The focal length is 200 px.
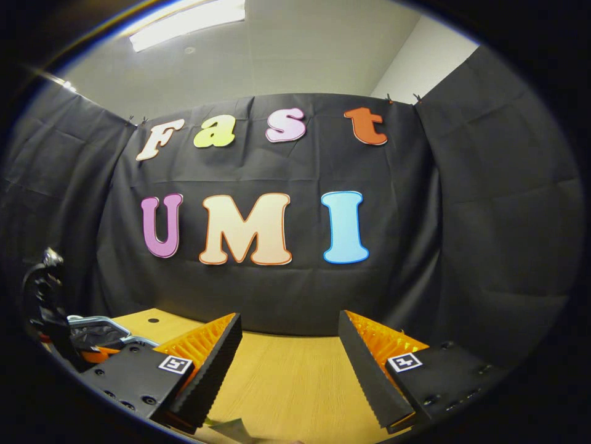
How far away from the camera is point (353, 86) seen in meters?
1.885

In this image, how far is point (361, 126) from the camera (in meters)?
0.823

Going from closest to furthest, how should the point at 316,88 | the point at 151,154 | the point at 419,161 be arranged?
the point at 419,161
the point at 151,154
the point at 316,88

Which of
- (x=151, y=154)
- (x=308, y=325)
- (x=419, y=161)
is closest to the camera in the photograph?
(x=308, y=325)

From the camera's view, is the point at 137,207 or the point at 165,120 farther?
the point at 165,120

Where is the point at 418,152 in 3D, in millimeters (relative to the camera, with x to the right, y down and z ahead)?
(590, -385, 757)

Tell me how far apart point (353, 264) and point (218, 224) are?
55.0cm

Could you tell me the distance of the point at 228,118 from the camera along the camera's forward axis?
34.88 inches

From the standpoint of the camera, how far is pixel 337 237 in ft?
2.375

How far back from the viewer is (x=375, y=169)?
77.2 cm

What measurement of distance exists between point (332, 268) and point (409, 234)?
35.5 cm

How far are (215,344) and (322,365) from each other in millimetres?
568

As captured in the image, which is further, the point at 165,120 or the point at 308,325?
the point at 165,120

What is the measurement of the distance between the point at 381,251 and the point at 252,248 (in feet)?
1.633

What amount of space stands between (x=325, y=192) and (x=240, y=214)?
35.3 centimetres

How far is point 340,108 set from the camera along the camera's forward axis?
0.857 metres

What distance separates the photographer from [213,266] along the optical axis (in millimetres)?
718

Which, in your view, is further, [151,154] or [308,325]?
[151,154]

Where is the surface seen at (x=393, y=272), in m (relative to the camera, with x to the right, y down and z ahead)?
(0.388, 0.221, 0.684)

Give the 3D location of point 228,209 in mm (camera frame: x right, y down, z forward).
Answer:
(-271, -59, 759)

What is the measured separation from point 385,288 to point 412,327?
290 mm

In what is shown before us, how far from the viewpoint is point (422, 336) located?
2.032 feet

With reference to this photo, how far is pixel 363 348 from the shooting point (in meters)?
0.087
